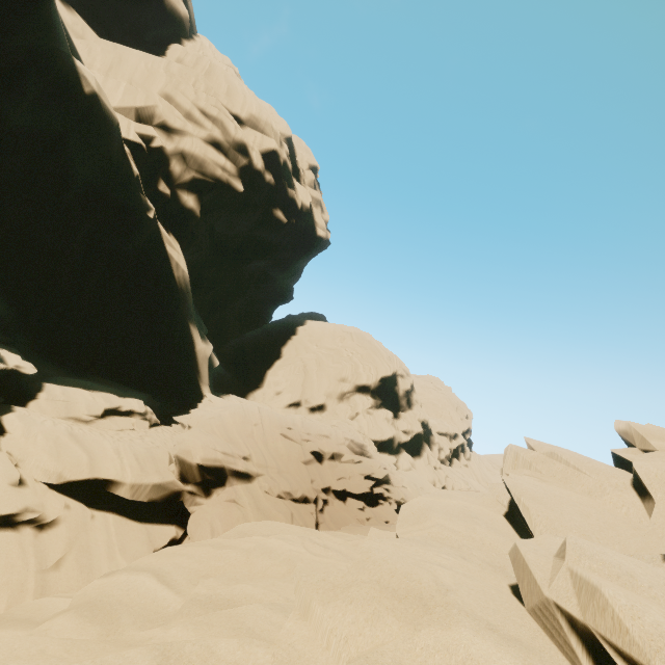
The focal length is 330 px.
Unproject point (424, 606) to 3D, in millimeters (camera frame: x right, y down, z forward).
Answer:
(588, 1750, 2125)

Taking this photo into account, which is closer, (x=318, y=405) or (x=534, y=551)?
(x=534, y=551)

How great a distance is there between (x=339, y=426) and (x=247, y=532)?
17.3 m

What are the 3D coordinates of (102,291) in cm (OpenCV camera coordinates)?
(-1182, -211, 1708)

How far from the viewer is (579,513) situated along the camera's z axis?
3592mm

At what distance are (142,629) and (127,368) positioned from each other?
16.5 meters

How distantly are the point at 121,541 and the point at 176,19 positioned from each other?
145 feet

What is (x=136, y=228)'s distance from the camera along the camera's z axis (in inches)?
708

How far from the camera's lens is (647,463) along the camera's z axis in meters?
3.79

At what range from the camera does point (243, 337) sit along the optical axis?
3016 cm

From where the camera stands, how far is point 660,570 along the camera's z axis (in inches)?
83.7

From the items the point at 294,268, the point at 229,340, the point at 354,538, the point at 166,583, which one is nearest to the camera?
the point at 166,583

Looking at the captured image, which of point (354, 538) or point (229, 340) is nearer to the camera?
point (354, 538)

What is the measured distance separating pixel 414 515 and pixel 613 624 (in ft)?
9.00

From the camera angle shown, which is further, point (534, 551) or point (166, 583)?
point (166, 583)

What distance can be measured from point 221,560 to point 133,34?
42.9 m

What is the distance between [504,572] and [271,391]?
25482mm

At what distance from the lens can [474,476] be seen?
44844 mm

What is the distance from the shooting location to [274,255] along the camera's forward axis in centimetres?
3472

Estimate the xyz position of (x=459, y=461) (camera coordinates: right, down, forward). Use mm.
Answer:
(17239, 17520, 45031)

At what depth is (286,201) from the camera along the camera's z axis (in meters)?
34.2

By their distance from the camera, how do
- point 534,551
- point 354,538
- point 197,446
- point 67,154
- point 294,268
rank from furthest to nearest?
point 294,268 > point 67,154 > point 197,446 > point 354,538 > point 534,551

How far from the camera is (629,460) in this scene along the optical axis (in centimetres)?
458
